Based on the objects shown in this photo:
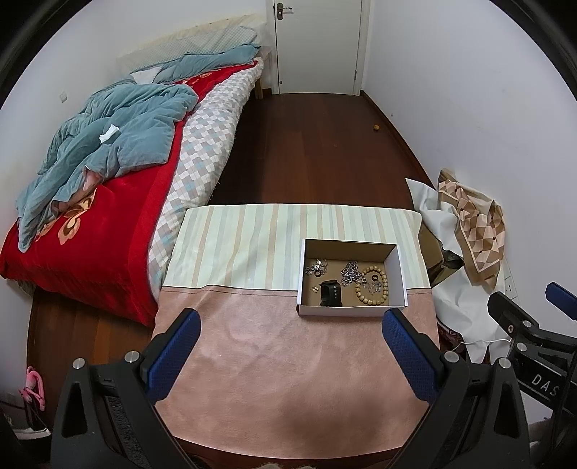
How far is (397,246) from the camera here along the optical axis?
37.6 cm

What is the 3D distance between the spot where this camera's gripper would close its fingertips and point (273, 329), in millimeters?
274

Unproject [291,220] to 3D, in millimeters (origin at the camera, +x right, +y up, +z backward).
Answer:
(4, 55, -496)

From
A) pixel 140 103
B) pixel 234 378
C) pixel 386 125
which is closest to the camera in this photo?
pixel 234 378

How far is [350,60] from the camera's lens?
5.150 feet

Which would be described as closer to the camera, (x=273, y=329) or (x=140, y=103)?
(x=273, y=329)

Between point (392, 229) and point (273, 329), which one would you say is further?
point (392, 229)

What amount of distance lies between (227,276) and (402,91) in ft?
5.453

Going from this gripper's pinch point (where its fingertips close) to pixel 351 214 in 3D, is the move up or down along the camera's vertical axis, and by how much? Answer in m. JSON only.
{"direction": "up", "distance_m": 0.107}

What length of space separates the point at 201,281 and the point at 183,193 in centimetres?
25.8

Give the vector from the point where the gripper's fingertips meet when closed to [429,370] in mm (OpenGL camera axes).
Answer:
(53, -13, 69)

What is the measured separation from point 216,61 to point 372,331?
76.19 inches

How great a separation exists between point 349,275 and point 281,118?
1641 mm

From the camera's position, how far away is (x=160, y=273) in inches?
16.74

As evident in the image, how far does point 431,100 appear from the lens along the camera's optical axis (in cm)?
87.3

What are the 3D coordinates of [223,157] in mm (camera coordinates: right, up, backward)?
(-224, 293, -677)

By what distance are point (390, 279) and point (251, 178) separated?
1.031 meters

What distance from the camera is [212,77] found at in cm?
105.2

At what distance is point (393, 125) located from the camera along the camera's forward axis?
144.7 cm

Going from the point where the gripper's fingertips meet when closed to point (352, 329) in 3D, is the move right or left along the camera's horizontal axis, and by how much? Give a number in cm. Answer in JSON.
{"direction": "right", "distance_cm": 11.4}

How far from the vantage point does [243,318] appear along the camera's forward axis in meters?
0.386

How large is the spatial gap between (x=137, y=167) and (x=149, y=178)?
9.9 cm

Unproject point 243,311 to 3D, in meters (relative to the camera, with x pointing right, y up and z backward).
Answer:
(-0.087, -0.123, -0.394)

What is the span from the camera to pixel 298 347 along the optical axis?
0.358 metres

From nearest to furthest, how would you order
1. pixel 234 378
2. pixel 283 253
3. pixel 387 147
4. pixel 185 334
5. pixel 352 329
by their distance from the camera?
pixel 185 334 → pixel 234 378 → pixel 352 329 → pixel 283 253 → pixel 387 147

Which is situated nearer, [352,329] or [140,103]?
[352,329]

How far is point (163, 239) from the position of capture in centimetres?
44.8
